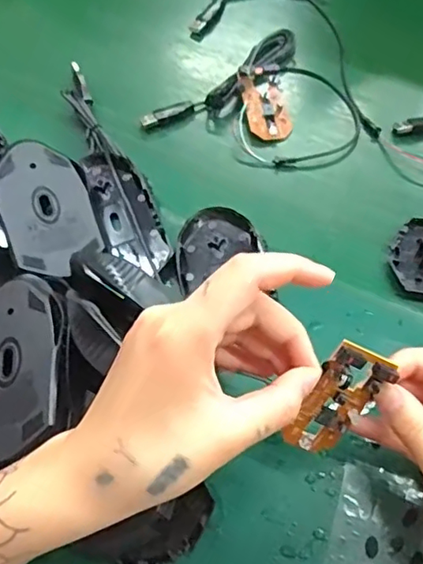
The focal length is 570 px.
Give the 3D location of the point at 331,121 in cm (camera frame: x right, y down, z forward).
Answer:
(10.0, -13.4, 46.7)

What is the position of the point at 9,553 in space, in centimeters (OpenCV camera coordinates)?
(-8.8, 11.9, 25.2)

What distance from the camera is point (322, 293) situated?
1.256ft

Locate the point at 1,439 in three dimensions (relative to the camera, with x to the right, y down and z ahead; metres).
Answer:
(-0.113, 0.085, 0.313)

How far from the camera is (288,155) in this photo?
17.79 inches

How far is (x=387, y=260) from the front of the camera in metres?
0.39

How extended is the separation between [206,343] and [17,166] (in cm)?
23.5

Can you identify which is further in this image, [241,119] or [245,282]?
[241,119]

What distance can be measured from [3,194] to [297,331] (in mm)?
232

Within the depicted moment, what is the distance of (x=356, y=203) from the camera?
424mm

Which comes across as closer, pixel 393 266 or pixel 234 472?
pixel 234 472

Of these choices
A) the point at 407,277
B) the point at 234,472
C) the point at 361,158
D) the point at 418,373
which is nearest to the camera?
the point at 418,373

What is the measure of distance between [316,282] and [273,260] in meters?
0.02

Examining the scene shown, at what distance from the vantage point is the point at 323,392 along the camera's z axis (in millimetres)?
290

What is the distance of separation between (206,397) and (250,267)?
59 mm

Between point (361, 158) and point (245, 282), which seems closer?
point (245, 282)

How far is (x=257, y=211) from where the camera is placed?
41.7cm

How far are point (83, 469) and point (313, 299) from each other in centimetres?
19.7

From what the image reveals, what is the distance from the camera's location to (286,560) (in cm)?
31.0

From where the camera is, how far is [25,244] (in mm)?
382

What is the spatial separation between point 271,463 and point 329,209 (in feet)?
0.64

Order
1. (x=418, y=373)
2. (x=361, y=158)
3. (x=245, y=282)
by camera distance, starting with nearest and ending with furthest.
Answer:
1. (x=245, y=282)
2. (x=418, y=373)
3. (x=361, y=158)

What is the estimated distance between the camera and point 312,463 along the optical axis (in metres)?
0.33
